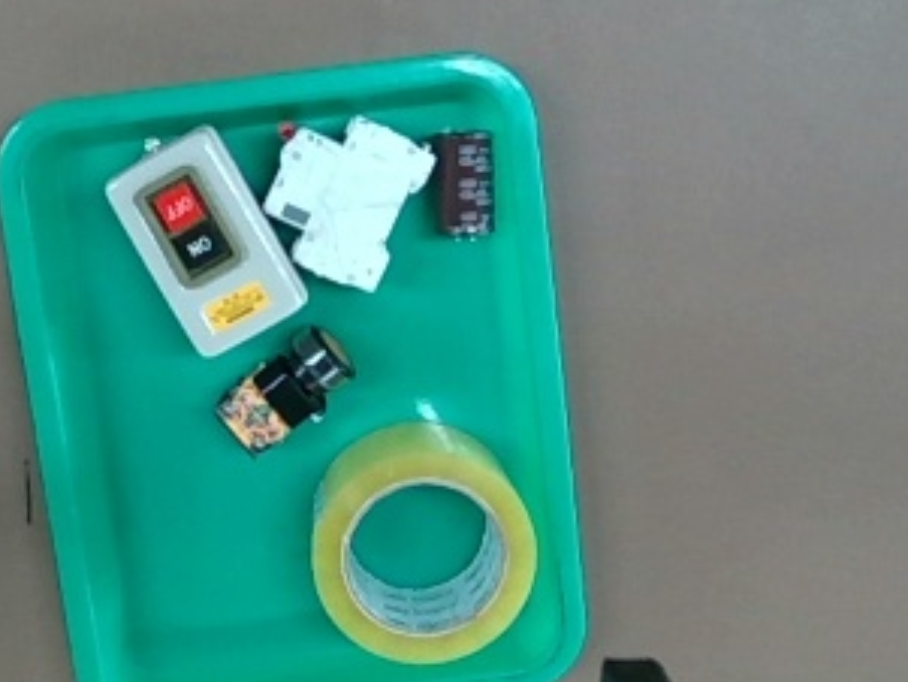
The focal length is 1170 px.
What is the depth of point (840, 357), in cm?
62.0
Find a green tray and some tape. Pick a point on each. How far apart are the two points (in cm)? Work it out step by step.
Green tray: pixel (200, 632), depth ~ 62.8 cm
Tape: pixel (457, 617), depth ~ 58.9 cm
Gap across the image ~ 13.5 cm
Depth gap = 62.8 - 58.9 = 3.9 cm
Distance = sqrt(gap across the image**2 + depth gap**2) = sqrt(13.5**2 + 3.9**2) = 14.1 cm
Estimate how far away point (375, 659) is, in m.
0.63
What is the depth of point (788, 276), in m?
0.61
